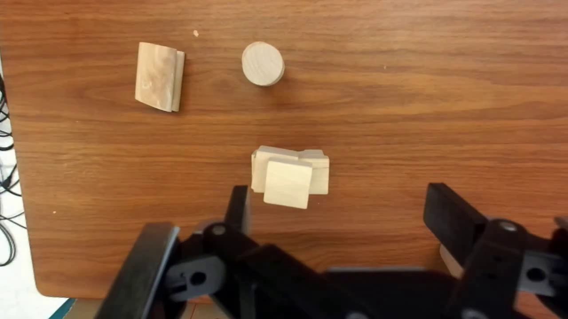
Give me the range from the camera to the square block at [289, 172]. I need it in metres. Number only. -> 0.234
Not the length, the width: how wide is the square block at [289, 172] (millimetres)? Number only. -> 32
